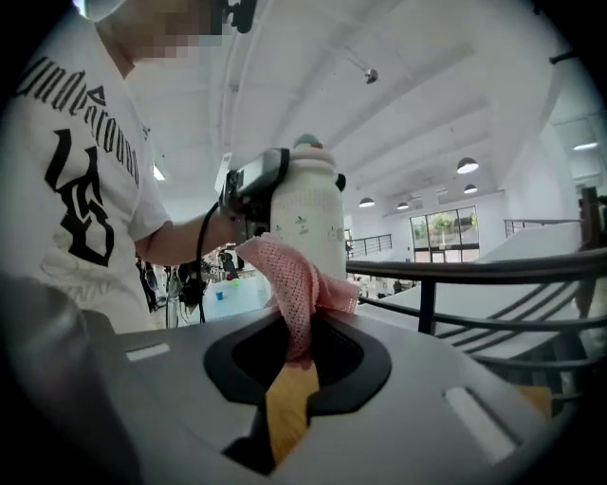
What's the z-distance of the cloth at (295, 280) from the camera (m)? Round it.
0.1 m

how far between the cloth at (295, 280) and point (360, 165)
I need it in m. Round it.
5.1 m

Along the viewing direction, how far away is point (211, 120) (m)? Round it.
1.8 m

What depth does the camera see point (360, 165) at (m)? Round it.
4.2 m

